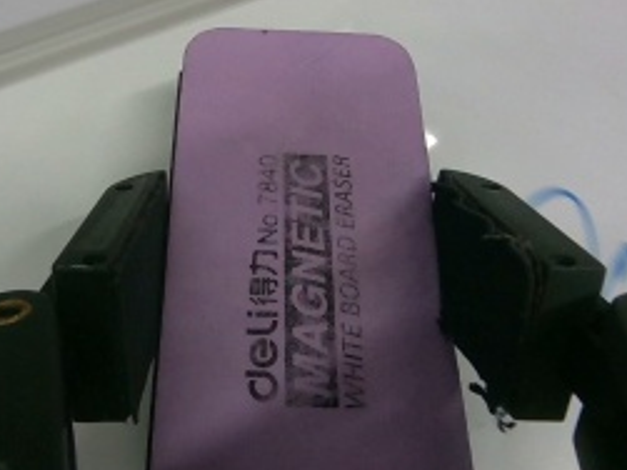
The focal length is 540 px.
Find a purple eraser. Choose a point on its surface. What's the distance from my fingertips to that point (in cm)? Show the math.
Where the fingertips would meet: at (296, 231), depth ≈ 11.4 cm
Purple eraser: at (311, 403), depth ≈ 7.7 cm
Ahead = object depth − fingertip depth = 7.7 − 11.4 = -3.7 cm
Right of the fingertips ≈ -0.1 cm
Down from the fingertips ≈ 2.2 cm
Total distance = √(ahead² + right² + down²) = √((-3.7)² + (-0.1)² + 2.2²) = 4.3 cm
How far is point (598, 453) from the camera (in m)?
0.064
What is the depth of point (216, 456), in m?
0.073
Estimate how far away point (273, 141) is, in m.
0.096
